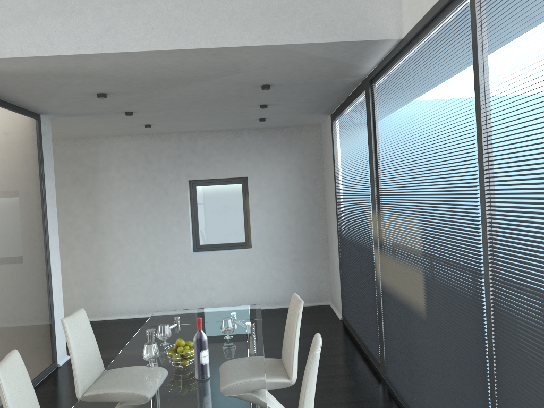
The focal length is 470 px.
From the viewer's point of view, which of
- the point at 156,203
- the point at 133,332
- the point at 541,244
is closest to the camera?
the point at 541,244

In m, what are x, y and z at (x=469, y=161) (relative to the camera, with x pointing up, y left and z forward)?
(0.21, -0.99, 2.36)

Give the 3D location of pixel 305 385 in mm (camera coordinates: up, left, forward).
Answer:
(-836, -153, 2172)

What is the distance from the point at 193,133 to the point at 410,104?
4382mm

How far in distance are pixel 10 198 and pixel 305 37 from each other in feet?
9.98

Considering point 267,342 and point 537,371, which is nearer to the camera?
point 537,371

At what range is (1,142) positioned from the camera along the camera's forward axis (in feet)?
13.8

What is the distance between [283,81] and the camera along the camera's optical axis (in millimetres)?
4184

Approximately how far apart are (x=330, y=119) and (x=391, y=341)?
10.7ft

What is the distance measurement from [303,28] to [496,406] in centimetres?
247

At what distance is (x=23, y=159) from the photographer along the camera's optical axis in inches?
181

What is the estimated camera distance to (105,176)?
6964 millimetres

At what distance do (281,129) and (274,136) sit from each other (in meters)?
0.14

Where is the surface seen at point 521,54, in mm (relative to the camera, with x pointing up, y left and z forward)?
(578, -965, 1822)

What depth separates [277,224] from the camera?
7.07 meters

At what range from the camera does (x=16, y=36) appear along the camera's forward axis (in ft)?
10.1

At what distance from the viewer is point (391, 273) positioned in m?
3.77

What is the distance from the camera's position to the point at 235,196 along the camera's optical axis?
23.8 feet

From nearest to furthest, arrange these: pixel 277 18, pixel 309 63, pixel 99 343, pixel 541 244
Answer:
1. pixel 541 244
2. pixel 277 18
3. pixel 309 63
4. pixel 99 343

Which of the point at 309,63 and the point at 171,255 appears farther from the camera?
the point at 171,255

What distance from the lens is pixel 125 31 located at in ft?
10.2

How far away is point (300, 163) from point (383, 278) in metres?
3.30
